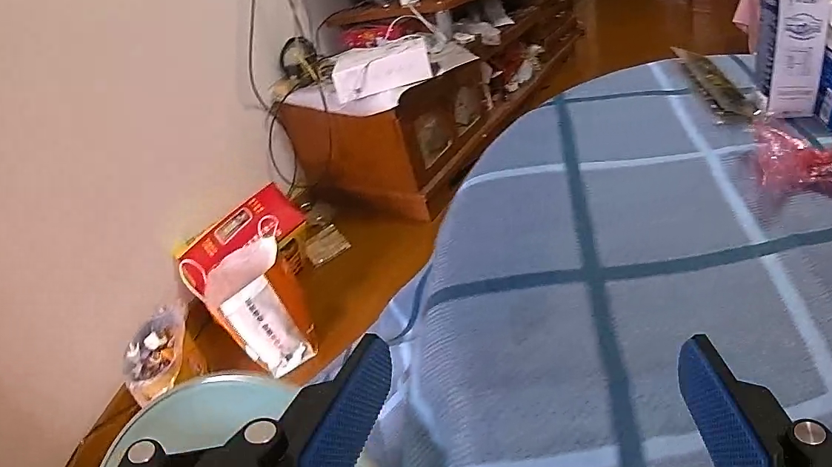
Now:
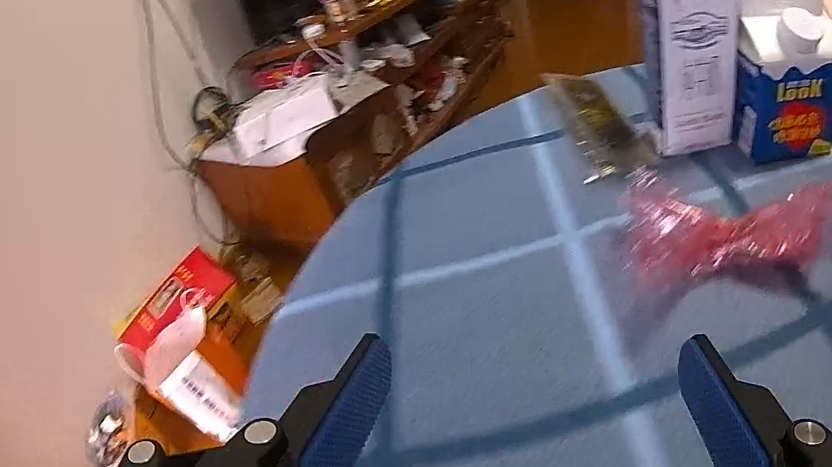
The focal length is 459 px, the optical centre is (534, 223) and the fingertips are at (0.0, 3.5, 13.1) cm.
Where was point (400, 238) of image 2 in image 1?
[575, 142]
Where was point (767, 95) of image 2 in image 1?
out of view
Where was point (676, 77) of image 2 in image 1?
[783, 57]
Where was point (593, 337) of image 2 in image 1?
[734, 213]
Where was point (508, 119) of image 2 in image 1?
[644, 76]
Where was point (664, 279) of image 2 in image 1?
[779, 183]
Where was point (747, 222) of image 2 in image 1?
out of view
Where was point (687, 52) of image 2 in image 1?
[793, 41]
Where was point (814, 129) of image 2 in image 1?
out of view
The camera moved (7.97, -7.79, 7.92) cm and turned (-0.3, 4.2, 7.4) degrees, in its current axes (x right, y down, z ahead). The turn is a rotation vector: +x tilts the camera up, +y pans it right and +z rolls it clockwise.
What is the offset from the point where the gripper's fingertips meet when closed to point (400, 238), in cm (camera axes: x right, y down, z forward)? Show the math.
In image 1: (575, 142)
Lens distortion: small
With the camera's turn undone = (575, 142) rotated by (0.3, -4.2, -7.4) degrees = (530, 137)
Disparity in x = 530 − 400 = 130 px
Pixels from centre = 530 − 534 = -4 px
Depth = (focal length × move right − pixels from centre × move ahead) ÷ disparity = (459 × 7.97 − (-4) × 7.92) ÷ 130 = (3658.23 − (-31.68)) ÷ 130 = 3689.91 ÷ 130 = 28.4 cm
Right of the camera ≈ -8.6 cm
Down from the camera ≈ 0.9 cm
Offset = (right, down, depth) − fingertips = (-8.6, 0.9, 28.4) − (0.0, 3.5, 13.1) = (-8.6, -2.6, 15.3) cm
Is that point where the fingertips would close? no
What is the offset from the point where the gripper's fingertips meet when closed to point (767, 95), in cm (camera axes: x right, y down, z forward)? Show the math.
In image 1: out of view, so can't triangulate
Depth ≈ 25.5 cm
Right of the camera ≈ 14.7 cm
Down from the camera ≈ -8.1 cm
Offset = (right, down, depth) − fingertips = (14.7, -8.1, 25.5) − (0.0, 3.5, 13.1) = (14.7, -11.6, 12.4) cm
Is that point where the fingertips would close? no
